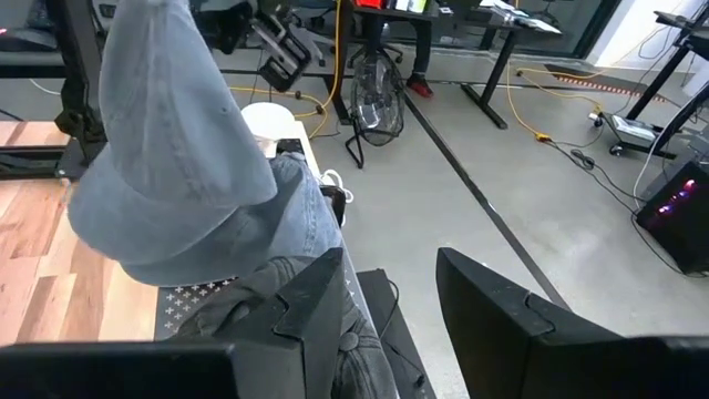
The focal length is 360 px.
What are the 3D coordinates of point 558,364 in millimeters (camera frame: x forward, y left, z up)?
(51, -29, -24)

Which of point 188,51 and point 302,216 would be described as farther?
point 302,216

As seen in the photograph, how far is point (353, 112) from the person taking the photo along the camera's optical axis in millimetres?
2087

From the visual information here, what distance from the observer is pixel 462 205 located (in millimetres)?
2188

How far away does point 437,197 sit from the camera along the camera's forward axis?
86.58 inches

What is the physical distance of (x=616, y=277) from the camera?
1.957m

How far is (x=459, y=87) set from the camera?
11.580ft

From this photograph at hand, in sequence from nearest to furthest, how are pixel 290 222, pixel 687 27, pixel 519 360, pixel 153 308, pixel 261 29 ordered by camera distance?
pixel 519 360
pixel 261 29
pixel 290 222
pixel 153 308
pixel 687 27

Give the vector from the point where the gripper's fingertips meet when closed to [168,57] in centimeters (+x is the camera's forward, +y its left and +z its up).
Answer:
(10.4, 12.6, 10.4)

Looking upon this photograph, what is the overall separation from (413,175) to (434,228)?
46.4 centimetres

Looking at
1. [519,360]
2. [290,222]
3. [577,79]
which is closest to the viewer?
[519,360]

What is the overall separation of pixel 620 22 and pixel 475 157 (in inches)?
135.99

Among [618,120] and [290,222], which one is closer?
[290,222]

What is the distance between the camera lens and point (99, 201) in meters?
0.276

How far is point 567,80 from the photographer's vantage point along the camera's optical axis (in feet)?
13.867

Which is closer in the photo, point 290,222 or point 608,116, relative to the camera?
point 290,222

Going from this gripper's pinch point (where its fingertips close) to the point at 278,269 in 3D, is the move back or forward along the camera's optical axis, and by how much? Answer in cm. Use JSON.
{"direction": "forward", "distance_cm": 14.7}

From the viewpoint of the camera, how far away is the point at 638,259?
2099mm

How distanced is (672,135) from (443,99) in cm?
186.0

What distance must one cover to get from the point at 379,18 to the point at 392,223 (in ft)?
4.566

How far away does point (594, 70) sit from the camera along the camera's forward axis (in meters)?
4.686

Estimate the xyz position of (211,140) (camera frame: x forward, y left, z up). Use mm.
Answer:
(242, 102, 40)

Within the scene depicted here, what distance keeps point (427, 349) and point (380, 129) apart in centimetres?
135.0

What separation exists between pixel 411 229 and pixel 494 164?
3.379 ft

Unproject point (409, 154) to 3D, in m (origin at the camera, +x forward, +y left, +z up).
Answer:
(2.493, -0.332, 0.315)

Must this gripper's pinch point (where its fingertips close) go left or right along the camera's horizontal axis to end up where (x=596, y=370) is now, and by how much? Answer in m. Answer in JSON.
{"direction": "right", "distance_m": 0.019}

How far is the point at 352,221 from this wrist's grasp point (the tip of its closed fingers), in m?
1.823
